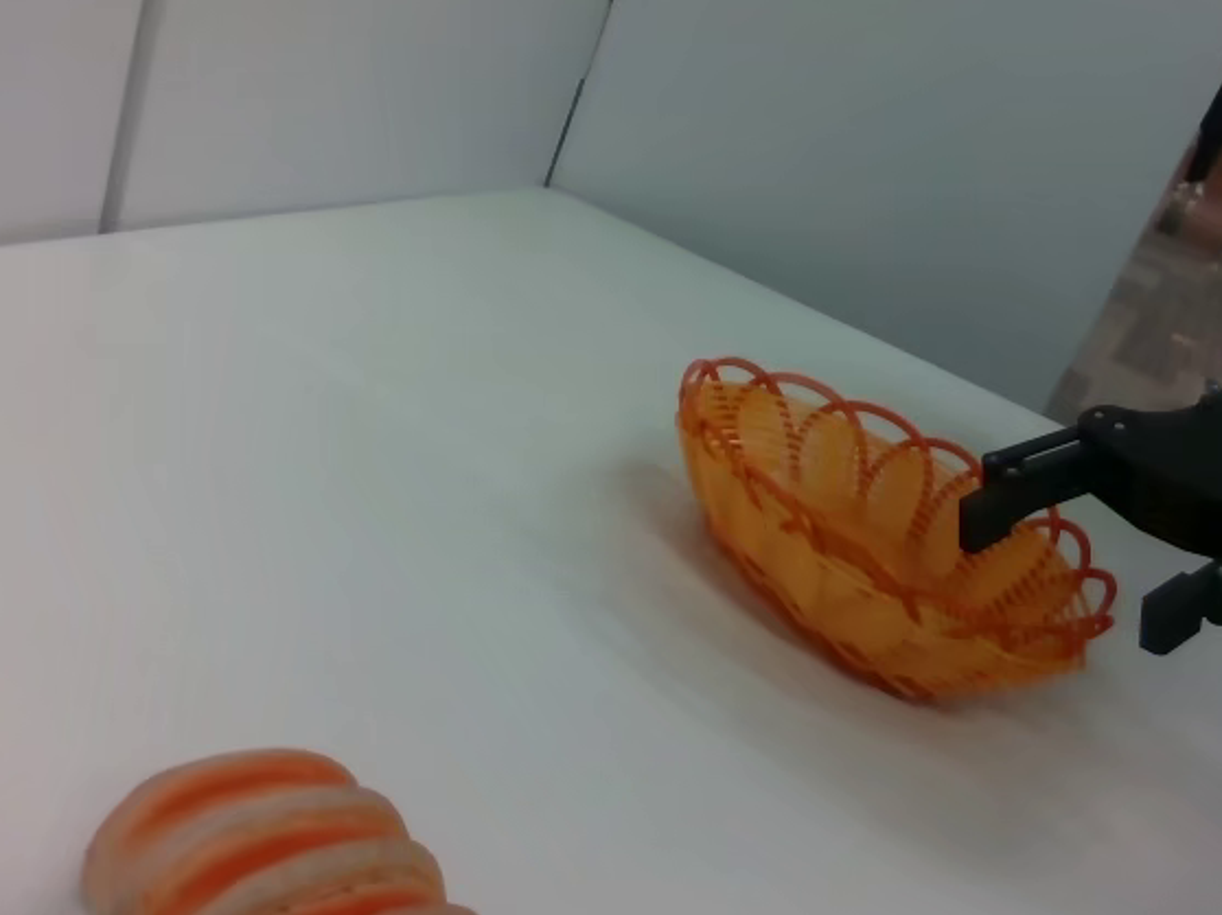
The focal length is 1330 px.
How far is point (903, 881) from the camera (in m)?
0.350
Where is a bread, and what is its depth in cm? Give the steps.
Pixel: (281, 854)
Edges: (88, 851), (428, 851)
Apparent span = 428 - 88 = 340 px
True span ≈ 6.0 cm
Distance from the camera = focal length · true span / apparent span = 1330 · 6.0 / 340 = 23.5 cm
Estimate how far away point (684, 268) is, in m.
0.842
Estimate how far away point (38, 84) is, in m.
0.494
